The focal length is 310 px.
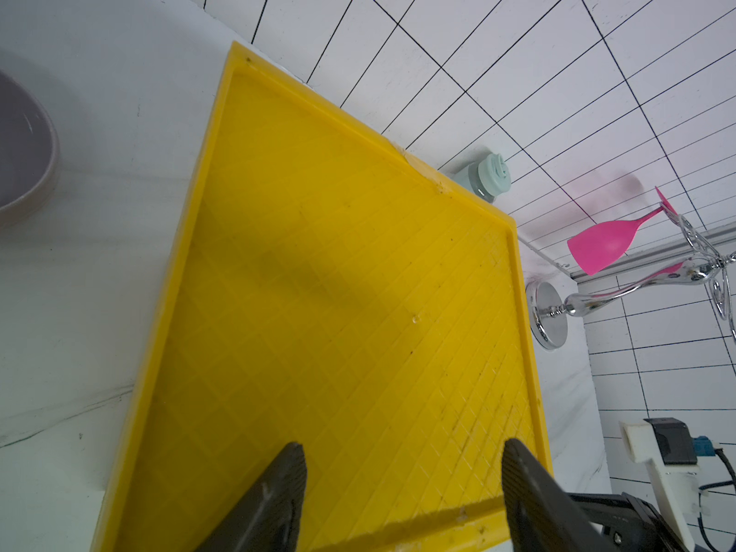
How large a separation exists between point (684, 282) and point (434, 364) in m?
0.61

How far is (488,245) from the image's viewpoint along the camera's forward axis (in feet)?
0.67

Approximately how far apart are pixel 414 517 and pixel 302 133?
0.511 ft

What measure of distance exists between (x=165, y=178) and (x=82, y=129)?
0.211 feet

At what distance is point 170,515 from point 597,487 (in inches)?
34.03

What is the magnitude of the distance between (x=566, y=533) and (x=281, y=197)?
0.13 m

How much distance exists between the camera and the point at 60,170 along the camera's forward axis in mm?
272

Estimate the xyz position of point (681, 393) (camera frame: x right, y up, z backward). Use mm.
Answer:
(703, -248, -629)

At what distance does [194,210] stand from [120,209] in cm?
24.5

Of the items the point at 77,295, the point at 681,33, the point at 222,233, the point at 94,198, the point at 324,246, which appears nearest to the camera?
the point at 222,233

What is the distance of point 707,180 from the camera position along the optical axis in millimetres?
524

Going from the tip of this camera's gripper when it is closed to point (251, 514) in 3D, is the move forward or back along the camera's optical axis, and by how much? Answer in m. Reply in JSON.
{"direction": "back", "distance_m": 0.025}

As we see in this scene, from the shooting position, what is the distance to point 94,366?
251mm

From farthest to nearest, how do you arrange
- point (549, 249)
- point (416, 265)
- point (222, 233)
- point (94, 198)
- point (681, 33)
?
point (549, 249) → point (681, 33) → point (94, 198) → point (416, 265) → point (222, 233)

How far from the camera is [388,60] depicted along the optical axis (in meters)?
0.43

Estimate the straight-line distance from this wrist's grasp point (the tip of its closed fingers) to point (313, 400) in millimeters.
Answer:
34

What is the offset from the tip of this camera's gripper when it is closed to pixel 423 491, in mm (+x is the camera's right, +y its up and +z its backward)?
(14, -32, -31)

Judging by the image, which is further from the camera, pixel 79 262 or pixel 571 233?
pixel 571 233

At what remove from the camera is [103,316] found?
262mm

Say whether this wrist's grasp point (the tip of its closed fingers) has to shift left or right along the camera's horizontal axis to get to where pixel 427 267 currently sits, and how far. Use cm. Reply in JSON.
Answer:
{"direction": "right", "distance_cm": 2.4}

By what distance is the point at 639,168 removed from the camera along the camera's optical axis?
1.719 ft

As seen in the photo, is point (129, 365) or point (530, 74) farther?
point (530, 74)

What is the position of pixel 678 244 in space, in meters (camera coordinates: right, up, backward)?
(0.754, 0.071, -0.683)

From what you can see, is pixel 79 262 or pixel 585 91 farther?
pixel 585 91

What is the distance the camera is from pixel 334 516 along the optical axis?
0.10 meters

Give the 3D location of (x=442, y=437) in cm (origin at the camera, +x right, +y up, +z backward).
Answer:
(3.5, -6.9, -14.0)

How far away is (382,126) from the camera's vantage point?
518 mm
